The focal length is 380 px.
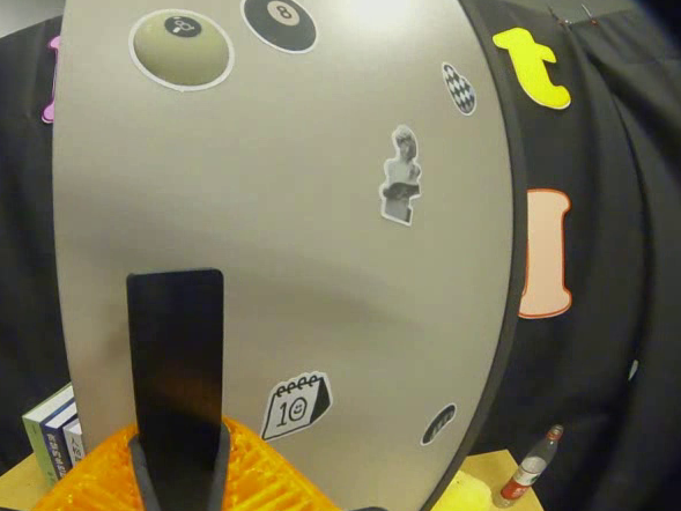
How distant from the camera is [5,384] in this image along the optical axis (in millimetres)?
632

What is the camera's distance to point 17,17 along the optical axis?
838 mm

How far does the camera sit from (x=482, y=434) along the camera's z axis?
0.810 metres

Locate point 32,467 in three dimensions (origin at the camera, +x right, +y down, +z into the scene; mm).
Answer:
(-565, 511, 458)

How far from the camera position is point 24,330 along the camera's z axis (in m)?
0.650

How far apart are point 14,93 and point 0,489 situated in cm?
114.1

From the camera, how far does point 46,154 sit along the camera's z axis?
0.669 metres

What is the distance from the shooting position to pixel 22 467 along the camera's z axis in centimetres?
44.7

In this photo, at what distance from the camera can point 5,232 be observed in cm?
63.8

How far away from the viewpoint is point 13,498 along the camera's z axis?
35.4 centimetres

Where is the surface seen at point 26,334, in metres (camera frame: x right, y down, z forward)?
(-0.725, 0.221, 0.651)

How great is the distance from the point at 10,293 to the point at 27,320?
0.092 metres
